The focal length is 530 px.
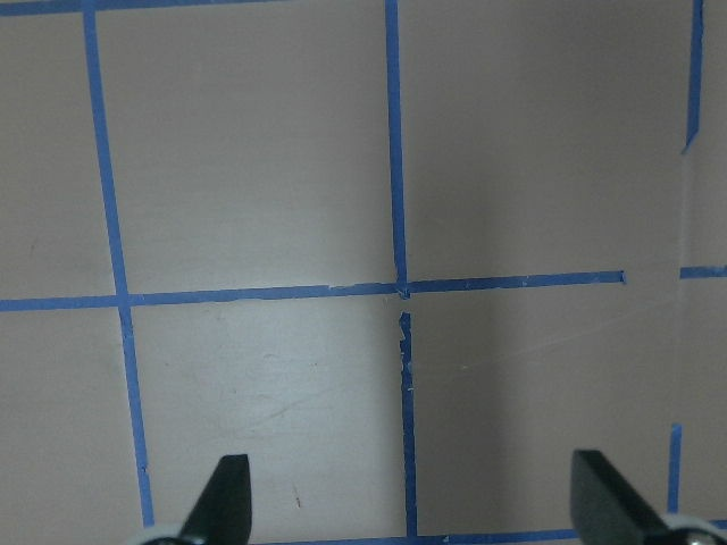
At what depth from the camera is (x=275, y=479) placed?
482 mm

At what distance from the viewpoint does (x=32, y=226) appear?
1.457 ft

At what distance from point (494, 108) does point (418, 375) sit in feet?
0.772

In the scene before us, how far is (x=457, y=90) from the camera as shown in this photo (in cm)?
42.8

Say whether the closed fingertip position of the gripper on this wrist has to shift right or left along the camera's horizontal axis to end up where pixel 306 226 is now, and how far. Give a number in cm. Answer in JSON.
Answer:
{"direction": "left", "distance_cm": 6.3}

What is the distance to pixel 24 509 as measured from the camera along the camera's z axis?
48.5 centimetres

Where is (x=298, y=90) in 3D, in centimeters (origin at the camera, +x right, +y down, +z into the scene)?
(-5.5, -15.0, 42.8)

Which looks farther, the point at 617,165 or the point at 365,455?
the point at 365,455

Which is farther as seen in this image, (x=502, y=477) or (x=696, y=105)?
(x=502, y=477)

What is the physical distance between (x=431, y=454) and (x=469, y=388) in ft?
0.233

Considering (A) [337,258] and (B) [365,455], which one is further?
(B) [365,455]

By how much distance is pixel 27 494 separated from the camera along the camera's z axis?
0.483 m

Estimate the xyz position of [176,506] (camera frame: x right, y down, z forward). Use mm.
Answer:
(-175, 215, 486)

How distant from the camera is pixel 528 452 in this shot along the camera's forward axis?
1.569 ft

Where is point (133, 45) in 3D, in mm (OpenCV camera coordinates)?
(-187, -184, 422)

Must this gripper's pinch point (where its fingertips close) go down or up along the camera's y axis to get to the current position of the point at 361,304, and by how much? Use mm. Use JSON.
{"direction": "up", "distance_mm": 31}

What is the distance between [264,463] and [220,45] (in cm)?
36.1

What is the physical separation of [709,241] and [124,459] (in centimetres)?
54.9

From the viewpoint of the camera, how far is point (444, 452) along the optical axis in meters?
0.478

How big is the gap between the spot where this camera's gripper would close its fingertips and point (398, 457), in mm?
337

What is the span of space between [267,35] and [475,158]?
195mm

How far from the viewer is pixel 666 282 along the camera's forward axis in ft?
1.484

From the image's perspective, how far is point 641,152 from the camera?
0.435 metres

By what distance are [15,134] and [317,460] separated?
14.89 inches

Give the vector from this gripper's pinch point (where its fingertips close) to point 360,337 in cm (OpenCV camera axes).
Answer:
(-1.8, -0.2, 30.0)
